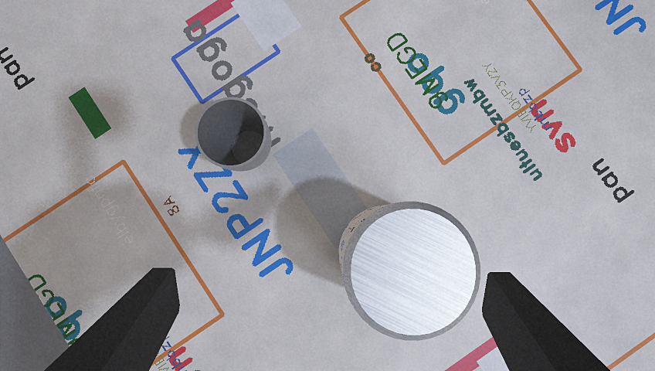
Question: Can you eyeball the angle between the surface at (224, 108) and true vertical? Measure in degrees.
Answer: 2°

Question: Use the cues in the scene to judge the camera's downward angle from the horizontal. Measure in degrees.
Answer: 86°

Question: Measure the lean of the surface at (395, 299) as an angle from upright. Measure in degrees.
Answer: 90°

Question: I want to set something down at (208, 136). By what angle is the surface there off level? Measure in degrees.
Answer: 87°

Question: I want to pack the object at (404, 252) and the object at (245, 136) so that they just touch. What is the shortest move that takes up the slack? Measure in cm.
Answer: 7.6 cm

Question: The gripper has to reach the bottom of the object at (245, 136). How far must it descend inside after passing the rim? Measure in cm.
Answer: 6.3 cm

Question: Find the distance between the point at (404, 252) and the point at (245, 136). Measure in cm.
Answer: 17.3 cm

